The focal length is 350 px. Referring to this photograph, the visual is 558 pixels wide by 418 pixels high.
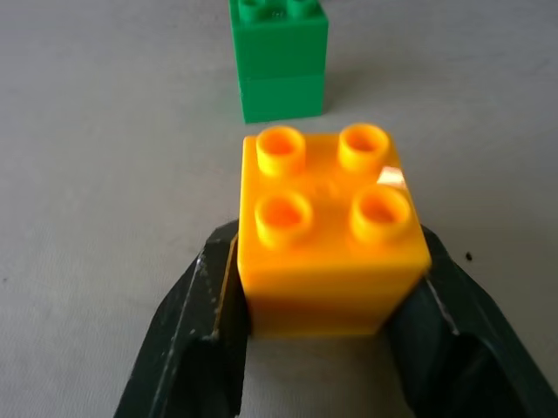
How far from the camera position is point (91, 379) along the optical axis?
0.081 m

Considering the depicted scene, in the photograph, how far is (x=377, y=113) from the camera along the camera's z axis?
137mm

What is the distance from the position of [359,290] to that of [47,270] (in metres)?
0.091

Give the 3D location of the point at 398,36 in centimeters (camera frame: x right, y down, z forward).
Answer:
(6.0, -8.8, 17.2)

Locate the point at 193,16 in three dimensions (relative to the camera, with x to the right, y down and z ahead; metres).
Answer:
(-0.049, -0.111, 0.195)

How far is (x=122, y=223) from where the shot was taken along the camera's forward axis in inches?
4.29

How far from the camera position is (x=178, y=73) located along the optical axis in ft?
0.525

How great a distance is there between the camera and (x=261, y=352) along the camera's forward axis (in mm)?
80

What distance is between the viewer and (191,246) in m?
0.102

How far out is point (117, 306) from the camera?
92 mm

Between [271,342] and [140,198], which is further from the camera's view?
[140,198]

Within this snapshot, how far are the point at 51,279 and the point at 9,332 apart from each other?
0.052ft

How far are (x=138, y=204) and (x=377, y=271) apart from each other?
8.3 cm

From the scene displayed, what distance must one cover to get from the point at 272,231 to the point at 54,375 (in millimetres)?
68

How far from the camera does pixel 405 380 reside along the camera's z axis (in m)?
0.068

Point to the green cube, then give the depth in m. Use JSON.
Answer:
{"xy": [279, 61], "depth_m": 0.117}

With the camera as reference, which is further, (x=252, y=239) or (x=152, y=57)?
(x=152, y=57)

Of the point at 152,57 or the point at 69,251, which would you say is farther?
the point at 152,57

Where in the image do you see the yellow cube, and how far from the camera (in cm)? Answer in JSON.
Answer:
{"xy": [327, 235], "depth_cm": 6.4}
